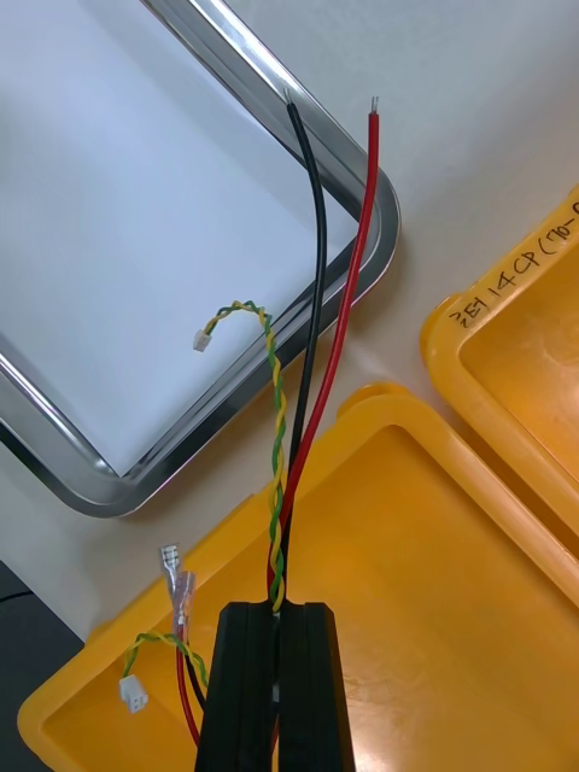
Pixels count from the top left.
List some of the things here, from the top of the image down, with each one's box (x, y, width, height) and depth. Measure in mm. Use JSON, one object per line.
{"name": "stainless steel tray", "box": [0, 0, 399, 517], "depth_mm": 291}
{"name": "white paper sheet", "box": [0, 0, 315, 474], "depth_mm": 272}
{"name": "yellow plastic tray", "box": [421, 187, 158, 349], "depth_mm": 262}
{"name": "yellow plastic tray", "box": [19, 385, 560, 387], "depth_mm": 294}

